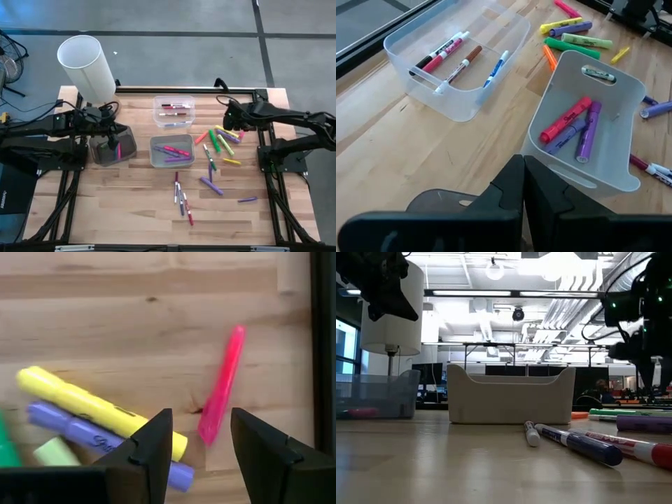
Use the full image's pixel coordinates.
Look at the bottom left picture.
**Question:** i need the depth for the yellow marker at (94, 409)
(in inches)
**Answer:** 6.2 inches

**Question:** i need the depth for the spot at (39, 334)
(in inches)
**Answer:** 6.7 inches

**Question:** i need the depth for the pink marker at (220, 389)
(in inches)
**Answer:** 6.7 inches

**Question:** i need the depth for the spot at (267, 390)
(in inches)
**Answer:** 7.0 inches

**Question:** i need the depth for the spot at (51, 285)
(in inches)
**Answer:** 6.6 inches

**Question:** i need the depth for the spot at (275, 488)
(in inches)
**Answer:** 2.5 inches

